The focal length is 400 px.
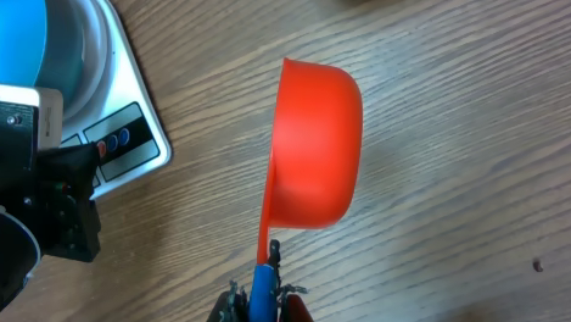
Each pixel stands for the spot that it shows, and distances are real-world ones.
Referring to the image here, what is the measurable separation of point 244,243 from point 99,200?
6.37 inches

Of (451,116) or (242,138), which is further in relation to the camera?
(242,138)

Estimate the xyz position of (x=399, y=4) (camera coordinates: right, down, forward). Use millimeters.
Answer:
(93, -128, 327)

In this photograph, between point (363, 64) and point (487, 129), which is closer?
point (487, 129)

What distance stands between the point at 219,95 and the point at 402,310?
0.244 metres

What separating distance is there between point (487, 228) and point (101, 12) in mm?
385

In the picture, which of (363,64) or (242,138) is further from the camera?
(242,138)

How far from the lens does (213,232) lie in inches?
14.42

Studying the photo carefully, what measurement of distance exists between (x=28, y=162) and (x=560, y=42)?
0.381 meters

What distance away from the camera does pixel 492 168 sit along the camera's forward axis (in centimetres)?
30.9

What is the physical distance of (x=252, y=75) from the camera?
0.359 meters

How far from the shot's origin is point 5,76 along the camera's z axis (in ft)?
1.250

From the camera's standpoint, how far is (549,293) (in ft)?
0.977

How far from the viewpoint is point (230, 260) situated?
362mm

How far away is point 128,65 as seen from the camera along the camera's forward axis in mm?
366

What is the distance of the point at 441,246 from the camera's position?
0.317 meters

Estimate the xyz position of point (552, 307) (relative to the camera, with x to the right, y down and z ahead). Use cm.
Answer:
(19.9, 11.0, 29.7)
